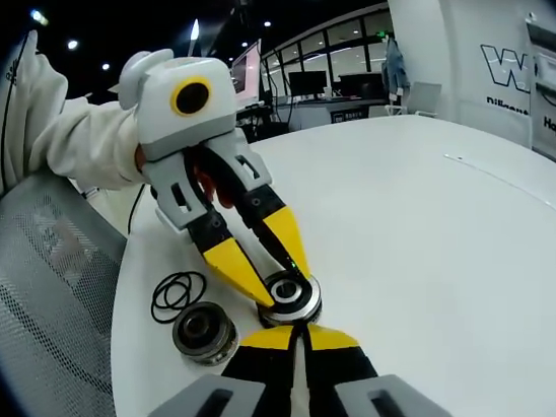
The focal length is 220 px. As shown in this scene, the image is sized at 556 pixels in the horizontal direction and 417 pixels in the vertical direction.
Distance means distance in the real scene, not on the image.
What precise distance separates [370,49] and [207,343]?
4.124m

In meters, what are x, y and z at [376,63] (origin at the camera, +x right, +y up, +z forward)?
(1.573, 2.479, 2.712)

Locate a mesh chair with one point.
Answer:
(41, 310)

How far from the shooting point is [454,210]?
0.183 meters

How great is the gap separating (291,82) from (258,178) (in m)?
2.758

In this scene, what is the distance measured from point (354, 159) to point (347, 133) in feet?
0.795

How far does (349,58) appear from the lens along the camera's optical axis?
314.0cm

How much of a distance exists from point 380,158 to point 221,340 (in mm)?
368

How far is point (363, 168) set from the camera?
0.317m

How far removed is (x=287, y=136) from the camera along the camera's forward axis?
0.626m

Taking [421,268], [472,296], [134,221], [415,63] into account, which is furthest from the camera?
[415,63]

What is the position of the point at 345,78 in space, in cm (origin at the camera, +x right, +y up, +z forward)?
(108.2, 222.4, 302.9)

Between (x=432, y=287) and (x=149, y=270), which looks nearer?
(x=432, y=287)

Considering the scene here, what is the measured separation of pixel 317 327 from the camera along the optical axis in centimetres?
10.1

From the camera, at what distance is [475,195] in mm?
198

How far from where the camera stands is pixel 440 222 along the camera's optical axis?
0.565 feet

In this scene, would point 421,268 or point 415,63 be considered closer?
point 421,268

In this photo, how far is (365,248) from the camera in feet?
0.555
